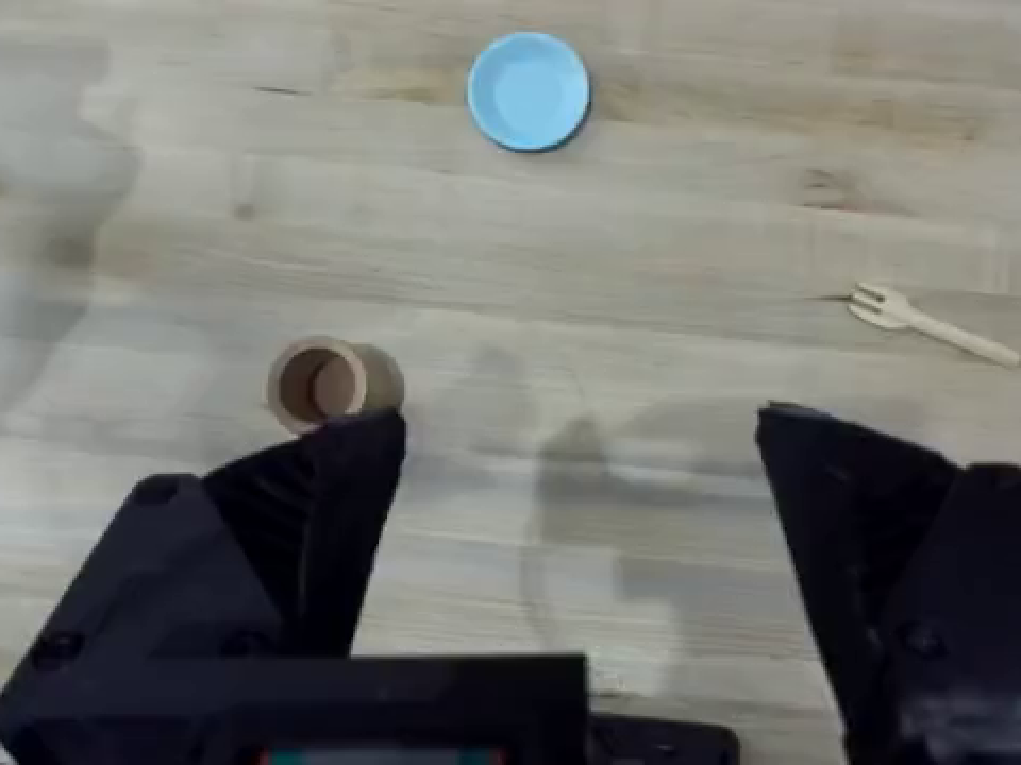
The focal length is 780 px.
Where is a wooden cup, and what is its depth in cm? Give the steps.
Pixel: (337, 379)
Endpoints: (266, 395), (391, 361)
Span in the image = sqrt((391 - 266)**2 + (395 - 361)**2) = 130 px
Physical span ~ 7.5 cm
Distance = focal length * physical span / span in the image = 780 * 7.5 / 130 = 45.0 cm
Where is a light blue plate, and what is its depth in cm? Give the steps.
Pixel: (530, 77)
Endpoints: (469, 91), (588, 91)
Span in the image = 588 - 469 = 119 px
Physical span ~ 7.7 cm
Distance = focal length * physical span / span in the image = 780 * 7.7 / 119 = 50.5 cm
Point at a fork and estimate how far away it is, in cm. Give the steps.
Pixel: (879, 304)
Endpoints: (849, 296), (1017, 351)
Span in the image = sqrt((1017 - 849)**2 + (351 - 296)**2) = 177 px
Physical span ~ 11.2 cm
Distance = focal length * physical span / span in the image = 780 * 11.2 / 177 = 49.4 cm
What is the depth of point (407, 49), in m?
0.519
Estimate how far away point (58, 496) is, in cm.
49.8
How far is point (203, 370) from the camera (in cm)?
50.4
